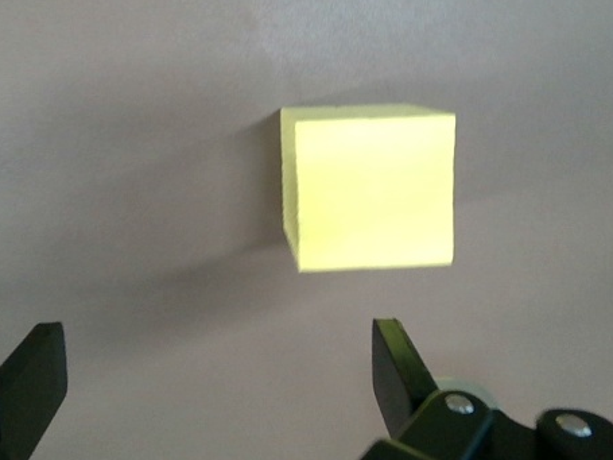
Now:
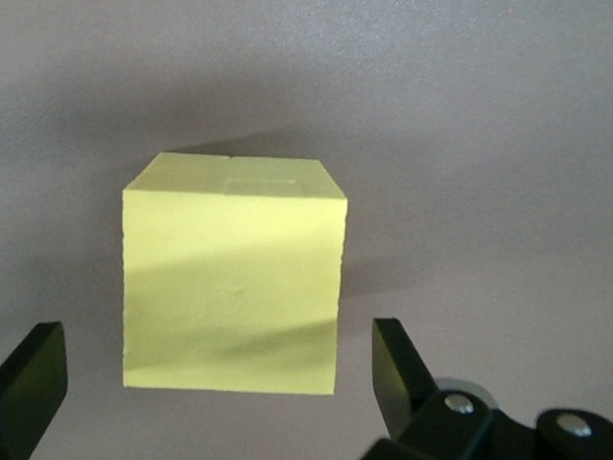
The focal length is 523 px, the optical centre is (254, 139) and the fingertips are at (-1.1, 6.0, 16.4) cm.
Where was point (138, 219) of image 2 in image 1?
[306, 143]
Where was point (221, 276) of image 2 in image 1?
[367, 181]
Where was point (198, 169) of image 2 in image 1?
[328, 112]
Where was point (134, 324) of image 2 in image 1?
[305, 223]
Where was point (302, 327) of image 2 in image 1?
[427, 213]
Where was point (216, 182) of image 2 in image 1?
[352, 115]
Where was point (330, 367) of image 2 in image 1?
[449, 241]
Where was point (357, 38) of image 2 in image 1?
[427, 6]
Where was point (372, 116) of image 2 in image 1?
[442, 66]
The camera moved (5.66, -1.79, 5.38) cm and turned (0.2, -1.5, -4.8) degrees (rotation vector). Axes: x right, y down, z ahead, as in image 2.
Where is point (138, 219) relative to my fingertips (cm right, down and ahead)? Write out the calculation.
In image 1: (306, 143)
Lens distortion: small
Corrected for the turn = (306, 143) rotated by (-0.2, 1.5, 4.8) degrees = (319, 150)
Disparity in x = 319 - 138 = 181 px
Pixels from centre = 319 - 254 = 65 px
Depth = (focal length · move right - pixels from centre · move ahead) / disparity = (523 · 5.66 - 65 · 5.38) / 181 = (2960.18 - 349.7) / 181 = 2610.48 / 181 = 14.4 cm
Right of the camera = (x - centre x) · depth / focal length = (138 - 254) · 14.4 / 523 = -3.2 cm
Down from the camera = (y - centre y) · depth / focal length = (219 - 139) · 14.4 / 523 = 2.2 cm
From the fingertips = (right, down, depth) - fingertips = (-3.2, 2.2, 14.4) - (-1.1, 6.0, 16.4) = (-2.1, -3.8, -2.0) cm
Is that point where the fingertips would close? no
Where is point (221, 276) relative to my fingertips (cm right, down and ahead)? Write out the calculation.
In image 1: (367, 181)
Lens distortion: small
Corrected for the turn = (367, 181) rotated by (-0.2, 1.5, 4.8) degrees = (377, 193)
Disparity in x = 377 - 221 = 156 px
Pixels from centre = 377 - 254 = 123 px
Depth = (focal length · move right - pixels from centre · move ahead) / disparity = (523 · 5.66 - 123 · 5.38) / 156 = (2960.18 - 661.74) / 156 = 2298.44 / 156 = 14.7 cm
Right of the camera = (x - centre x) · depth / focal length = (221 - 254) · 14.7 / 523 = -0.9 cm
Down from the camera = (y - centre y) · depth / focal length = (276 - 139) · 14.7 / 523 = 3.9 cm
From the fingertips = (right, down, depth) - fingertips = (-0.9, 3.9, 14.7) - (-1.1, 6.0, 16.4) = (0.2, -2.1, -1.7) cm
Is that point where the fingertips would close? no
